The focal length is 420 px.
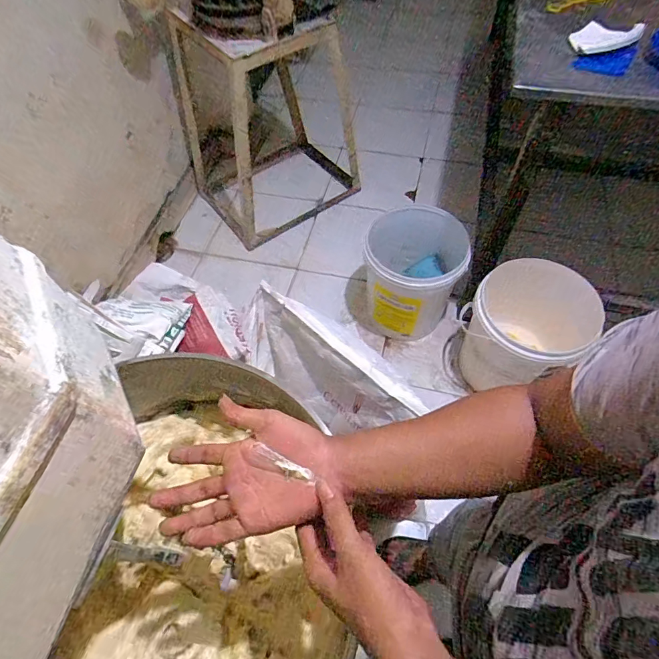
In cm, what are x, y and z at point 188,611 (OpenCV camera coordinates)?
(-17.3, 34.7, 51.1)

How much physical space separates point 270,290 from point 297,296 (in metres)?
0.954

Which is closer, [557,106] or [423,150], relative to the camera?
[557,106]

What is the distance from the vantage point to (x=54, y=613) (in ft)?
1.000

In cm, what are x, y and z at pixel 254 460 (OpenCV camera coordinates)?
(-6.4, 11.1, 35.2)

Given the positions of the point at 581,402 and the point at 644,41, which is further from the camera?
the point at 644,41

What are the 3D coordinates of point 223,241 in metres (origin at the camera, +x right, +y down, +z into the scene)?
(-0.542, -0.450, 2.127)

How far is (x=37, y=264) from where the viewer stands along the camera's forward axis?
1.107ft

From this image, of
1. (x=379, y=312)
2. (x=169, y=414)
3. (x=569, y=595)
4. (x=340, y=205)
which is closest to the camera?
(x=569, y=595)

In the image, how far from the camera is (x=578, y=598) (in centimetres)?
24.9

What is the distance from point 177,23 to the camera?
63.08 inches

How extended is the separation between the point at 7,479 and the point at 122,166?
1.793 m

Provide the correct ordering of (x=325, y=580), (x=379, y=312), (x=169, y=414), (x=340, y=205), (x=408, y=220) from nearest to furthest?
(x=325, y=580), (x=169, y=414), (x=408, y=220), (x=379, y=312), (x=340, y=205)

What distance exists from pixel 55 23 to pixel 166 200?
29.19 inches

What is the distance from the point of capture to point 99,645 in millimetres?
490

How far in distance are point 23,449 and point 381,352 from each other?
1.279 metres

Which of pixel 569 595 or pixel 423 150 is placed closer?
pixel 569 595

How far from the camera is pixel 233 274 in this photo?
1.842 metres

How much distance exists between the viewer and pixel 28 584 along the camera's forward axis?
278mm

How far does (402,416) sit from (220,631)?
371mm

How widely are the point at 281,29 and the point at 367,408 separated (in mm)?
1380

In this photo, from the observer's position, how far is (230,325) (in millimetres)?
1308

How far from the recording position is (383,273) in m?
1.258
